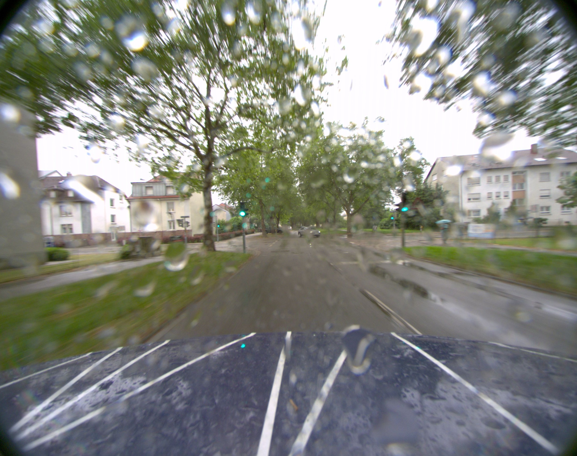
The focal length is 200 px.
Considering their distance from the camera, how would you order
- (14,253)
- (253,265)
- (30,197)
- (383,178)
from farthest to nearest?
(383,178)
(30,197)
(14,253)
(253,265)

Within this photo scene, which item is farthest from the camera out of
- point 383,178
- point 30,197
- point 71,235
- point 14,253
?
point 71,235

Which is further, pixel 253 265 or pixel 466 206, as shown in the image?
pixel 466 206

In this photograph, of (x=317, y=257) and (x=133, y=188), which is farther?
(x=133, y=188)

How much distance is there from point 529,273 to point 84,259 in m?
24.2

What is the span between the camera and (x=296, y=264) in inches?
370

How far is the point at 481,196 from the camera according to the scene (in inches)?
1376

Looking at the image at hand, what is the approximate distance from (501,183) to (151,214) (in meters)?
58.8

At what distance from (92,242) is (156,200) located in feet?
41.6

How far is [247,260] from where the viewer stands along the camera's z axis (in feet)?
33.6

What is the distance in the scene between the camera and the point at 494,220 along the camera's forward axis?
30.9 m

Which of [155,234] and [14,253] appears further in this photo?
[155,234]

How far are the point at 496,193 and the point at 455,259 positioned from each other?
39.9m

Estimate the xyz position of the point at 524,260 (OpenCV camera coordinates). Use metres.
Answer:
(8.19, 1.04, 7.06)

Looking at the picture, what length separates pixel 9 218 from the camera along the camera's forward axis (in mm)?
10703

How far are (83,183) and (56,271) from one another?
36637 mm

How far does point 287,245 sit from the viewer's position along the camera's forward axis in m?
18.5

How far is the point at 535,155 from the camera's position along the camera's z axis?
36306 millimetres

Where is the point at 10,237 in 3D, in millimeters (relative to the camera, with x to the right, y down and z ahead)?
(-14743, 368, 10702)

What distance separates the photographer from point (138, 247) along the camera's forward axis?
45.6ft

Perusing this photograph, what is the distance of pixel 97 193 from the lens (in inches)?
1365

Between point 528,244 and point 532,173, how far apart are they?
32.3 meters

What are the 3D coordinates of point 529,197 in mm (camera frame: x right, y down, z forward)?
(40074, -5462, 33926)
